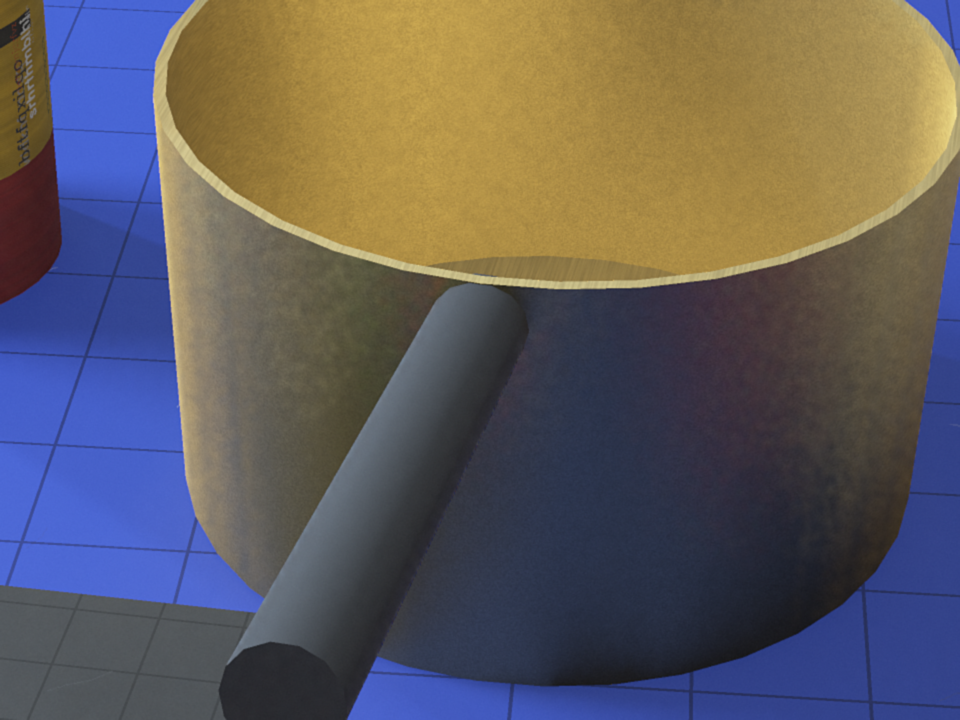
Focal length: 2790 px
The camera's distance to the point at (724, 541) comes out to 656mm.
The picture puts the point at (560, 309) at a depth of 608mm.
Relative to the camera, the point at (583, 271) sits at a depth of 820mm.
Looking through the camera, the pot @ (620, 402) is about 623mm away.
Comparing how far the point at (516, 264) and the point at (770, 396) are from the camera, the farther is the point at (516, 264).
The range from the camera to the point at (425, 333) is 584mm.
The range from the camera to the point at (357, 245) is 806mm.
